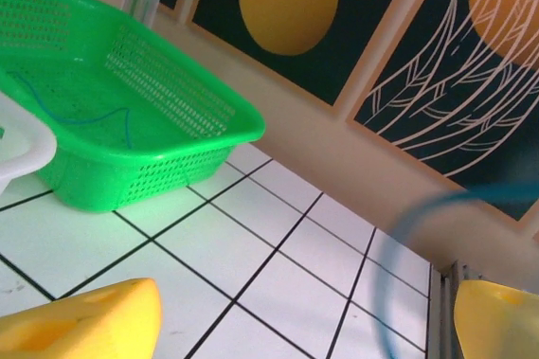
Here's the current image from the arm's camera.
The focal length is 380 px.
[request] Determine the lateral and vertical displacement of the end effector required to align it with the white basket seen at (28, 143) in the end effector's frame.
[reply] It's 18.3cm left and 2.6cm down.
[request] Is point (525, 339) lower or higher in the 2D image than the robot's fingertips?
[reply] In the 2D image, point (525, 339) appears lower than the robot's fingertips.
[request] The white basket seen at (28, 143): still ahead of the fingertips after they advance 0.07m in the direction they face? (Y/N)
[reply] Y
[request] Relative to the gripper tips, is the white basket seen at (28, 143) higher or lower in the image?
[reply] In the image, the white basket seen at (28, 143) appears higher than the gripper tips.
